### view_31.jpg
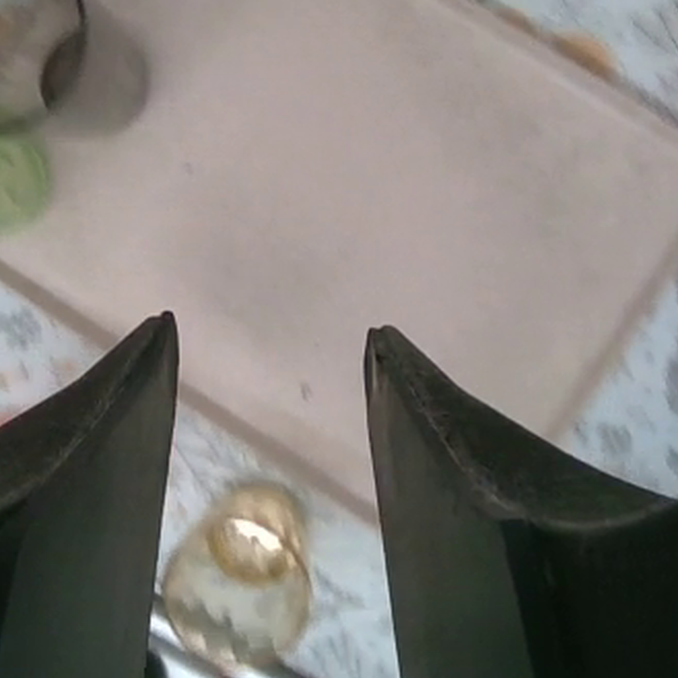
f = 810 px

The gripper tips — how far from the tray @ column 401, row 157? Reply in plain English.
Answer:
The Euclidean distance from the gripper fingertips to the tray @ column 401, row 157 is 31.0 cm.
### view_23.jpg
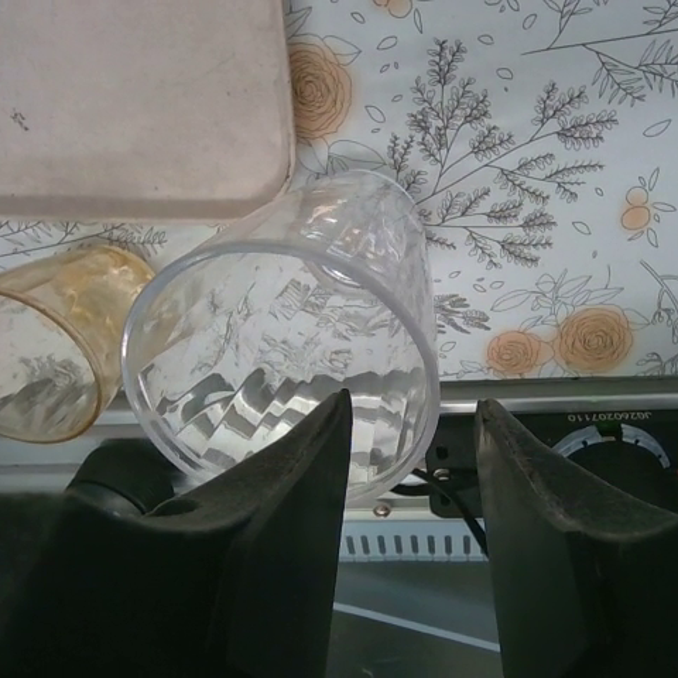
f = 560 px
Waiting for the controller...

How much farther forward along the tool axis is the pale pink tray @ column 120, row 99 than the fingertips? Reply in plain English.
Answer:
The forward distance from the fingertips along the approach axis to the pale pink tray @ column 120, row 99 is 15.1 cm.
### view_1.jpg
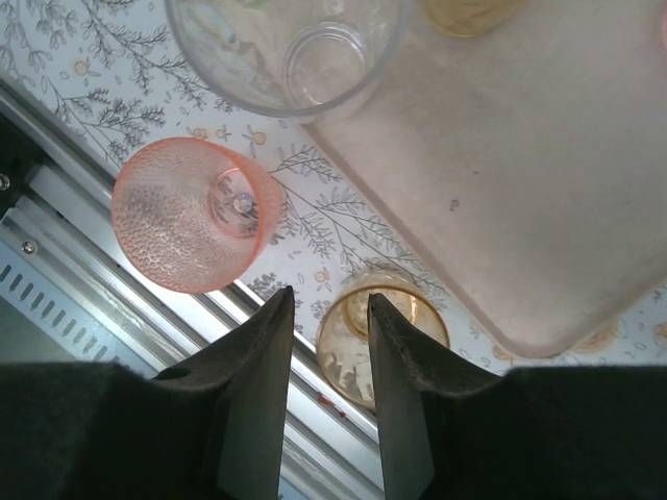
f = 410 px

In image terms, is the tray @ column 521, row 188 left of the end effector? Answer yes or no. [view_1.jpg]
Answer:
no
